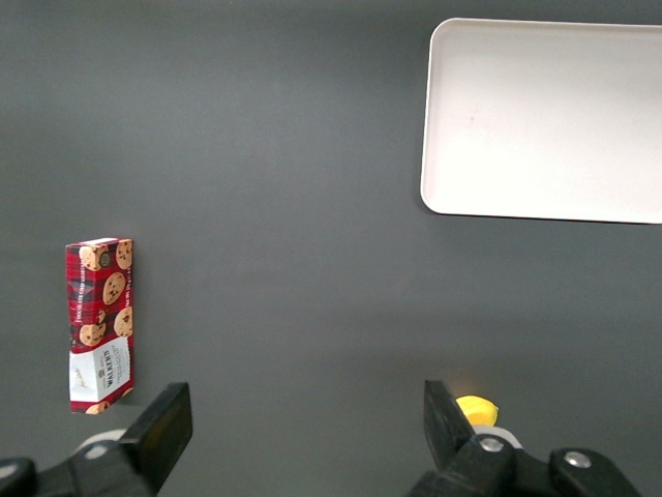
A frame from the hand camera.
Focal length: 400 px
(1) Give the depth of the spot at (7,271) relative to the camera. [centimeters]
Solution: Estimated at 58.4 cm.
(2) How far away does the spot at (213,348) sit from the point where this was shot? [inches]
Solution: Around 23.3 in.
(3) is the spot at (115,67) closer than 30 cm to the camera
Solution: No
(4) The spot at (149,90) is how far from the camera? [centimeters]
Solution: The camera is 55.6 cm from the spot at (149,90).
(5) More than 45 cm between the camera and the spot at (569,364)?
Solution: Yes
